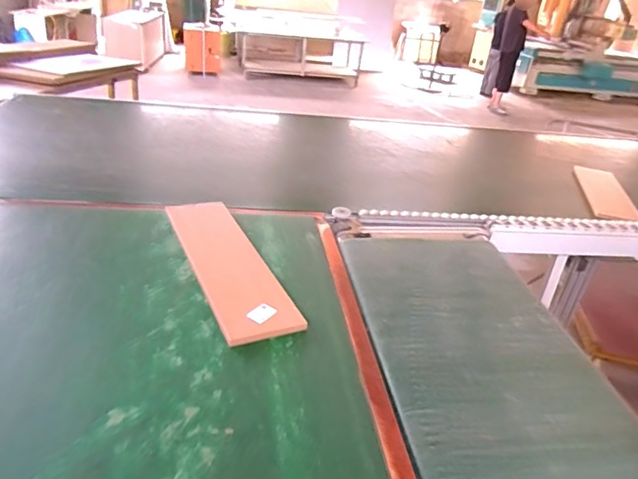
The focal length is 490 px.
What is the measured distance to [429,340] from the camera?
1099mm

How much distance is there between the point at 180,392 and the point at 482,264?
36.70 inches

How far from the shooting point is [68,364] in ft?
3.041

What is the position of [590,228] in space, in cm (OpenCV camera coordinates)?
(97.3, -3.9, 175.4)

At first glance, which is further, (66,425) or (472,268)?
(472,268)

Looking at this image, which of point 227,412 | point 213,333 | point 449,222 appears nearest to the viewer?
point 227,412

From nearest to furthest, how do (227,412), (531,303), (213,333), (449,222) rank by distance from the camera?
(227,412) < (213,333) < (531,303) < (449,222)

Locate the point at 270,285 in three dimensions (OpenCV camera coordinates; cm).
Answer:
(-11.7, 11.1, 117.5)

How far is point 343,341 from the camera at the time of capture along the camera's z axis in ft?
3.536

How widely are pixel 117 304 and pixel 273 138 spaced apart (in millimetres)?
1534

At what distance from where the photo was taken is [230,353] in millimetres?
994

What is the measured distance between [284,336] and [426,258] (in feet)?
1.861

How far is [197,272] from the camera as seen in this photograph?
1229 mm

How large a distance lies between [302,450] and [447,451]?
251 mm

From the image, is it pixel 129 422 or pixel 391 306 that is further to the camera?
pixel 391 306

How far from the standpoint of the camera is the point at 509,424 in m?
0.906

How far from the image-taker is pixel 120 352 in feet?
3.177

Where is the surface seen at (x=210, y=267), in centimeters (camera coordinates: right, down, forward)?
(-27.7, 7.1, 124.7)

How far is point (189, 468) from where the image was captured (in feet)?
2.501

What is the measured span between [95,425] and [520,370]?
0.816 meters

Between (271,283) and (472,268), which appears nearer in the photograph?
(271,283)

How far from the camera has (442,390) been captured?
0.964 m

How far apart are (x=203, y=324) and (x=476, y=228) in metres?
1.013
